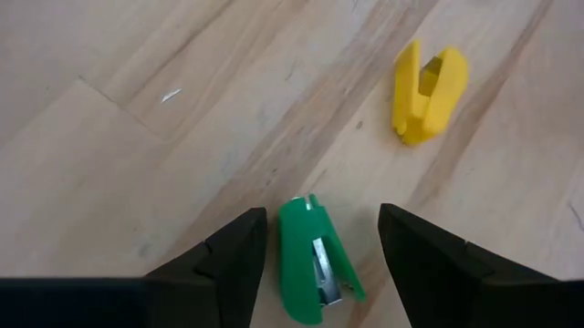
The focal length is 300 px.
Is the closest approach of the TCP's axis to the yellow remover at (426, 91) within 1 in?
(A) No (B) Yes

(A) No

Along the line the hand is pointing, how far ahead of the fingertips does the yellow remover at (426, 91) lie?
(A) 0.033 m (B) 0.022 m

(B) 0.022 m

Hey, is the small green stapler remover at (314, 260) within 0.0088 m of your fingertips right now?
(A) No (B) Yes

(A) No

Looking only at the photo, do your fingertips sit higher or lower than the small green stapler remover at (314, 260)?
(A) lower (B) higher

(B) higher

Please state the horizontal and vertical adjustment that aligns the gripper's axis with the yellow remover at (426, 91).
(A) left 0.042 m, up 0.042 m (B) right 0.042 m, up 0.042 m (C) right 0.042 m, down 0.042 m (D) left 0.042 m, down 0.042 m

(B) right 0.042 m, up 0.042 m

